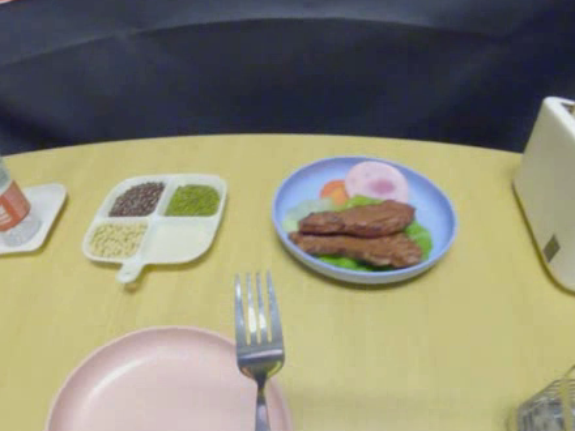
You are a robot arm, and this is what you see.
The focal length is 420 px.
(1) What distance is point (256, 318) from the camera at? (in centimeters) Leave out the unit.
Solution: 18.6
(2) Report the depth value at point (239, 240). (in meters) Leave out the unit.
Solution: 0.460
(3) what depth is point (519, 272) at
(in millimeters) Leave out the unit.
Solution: 414
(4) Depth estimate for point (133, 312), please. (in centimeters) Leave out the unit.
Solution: 38.3
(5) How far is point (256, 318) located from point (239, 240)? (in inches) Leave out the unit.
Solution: 10.9
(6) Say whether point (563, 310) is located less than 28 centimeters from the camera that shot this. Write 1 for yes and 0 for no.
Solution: 0
